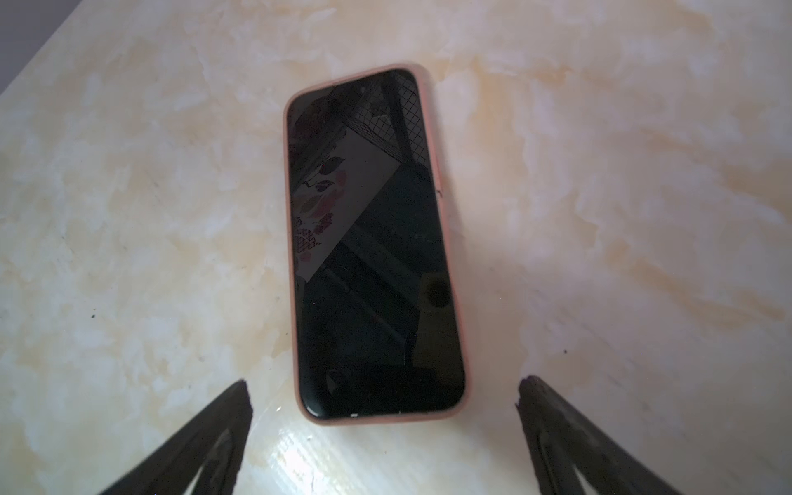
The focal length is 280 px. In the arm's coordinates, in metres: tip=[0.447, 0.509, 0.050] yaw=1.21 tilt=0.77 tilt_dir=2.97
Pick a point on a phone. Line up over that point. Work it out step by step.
Phone: pixel (375, 315)
Going straight down, the gripper lands at: (396, 385)
Gap right in the image ~ -0.009 m
Gap up in the image ~ 0.026 m
Image right, in the arm's axes = (cos(yaw), sin(yaw)) = (cos(1.21), sin(1.21)) = (0.353, 0.936)
Image up, in the arm's axes = (-sin(yaw), cos(yaw)) = (-0.936, 0.353)
Move = gap right * image right + gap up * image up = -0.009 * (0.353, 0.936) + 0.026 * (-0.936, 0.353) = (-0.028, 0.001) m
Target = tip + move = (0.447, 0.509) + (-0.028, 0.001) = (0.419, 0.510) m
Length of the move = sqrt((-0.028)**2 + 0.001**2) = 0.028 m
Lined up before moving (within 0.02 m)? 0.028 >= 0.02, so no
